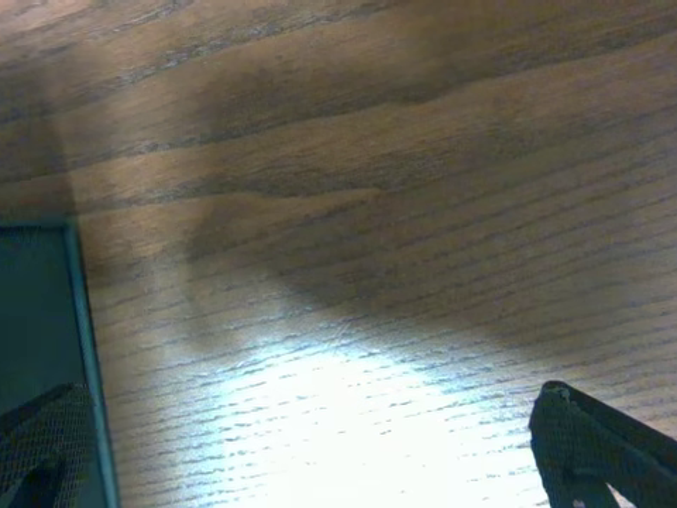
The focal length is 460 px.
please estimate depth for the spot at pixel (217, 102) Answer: about 0.127 m
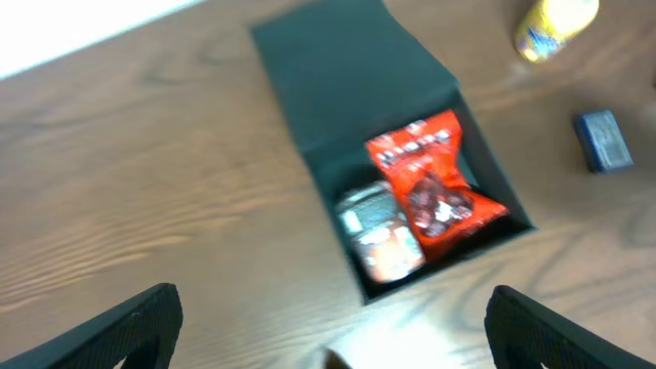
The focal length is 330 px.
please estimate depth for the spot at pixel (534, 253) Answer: about 0.416 m
